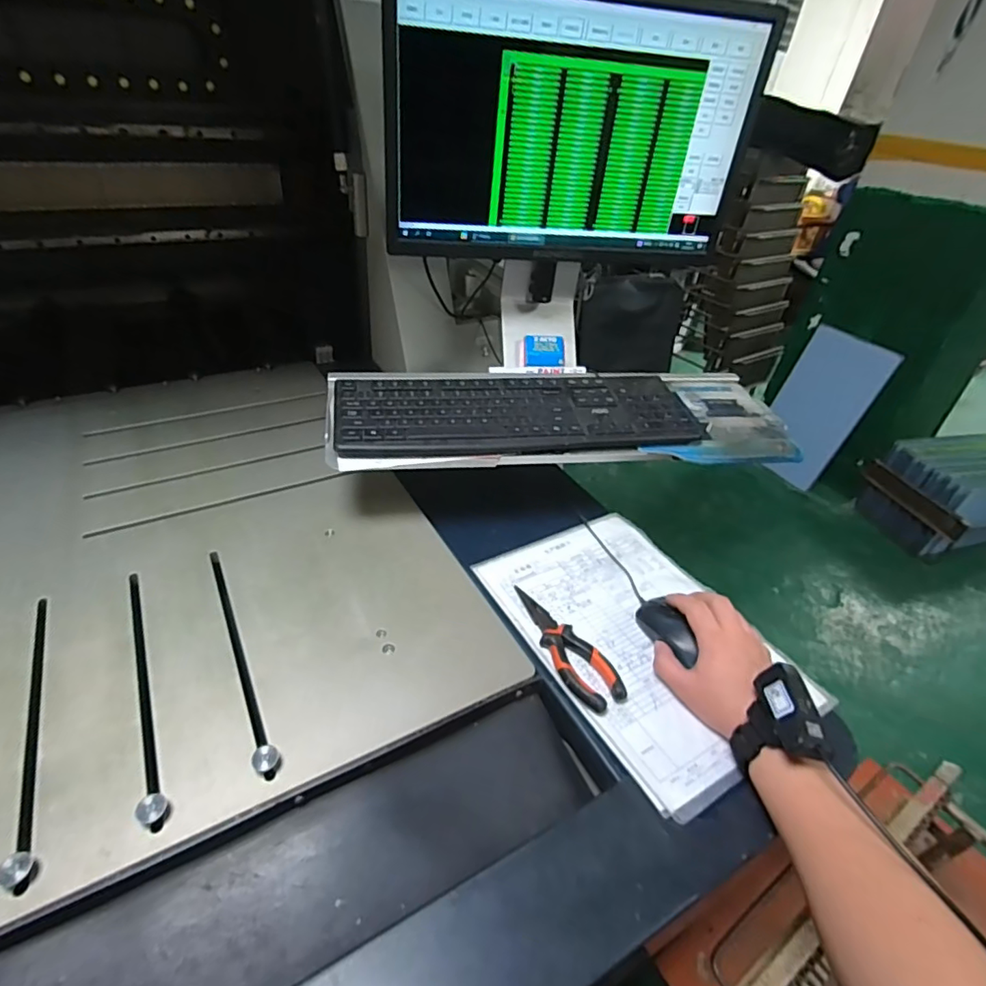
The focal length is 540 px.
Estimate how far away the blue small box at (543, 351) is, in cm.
77.4
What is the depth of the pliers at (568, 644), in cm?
53.1
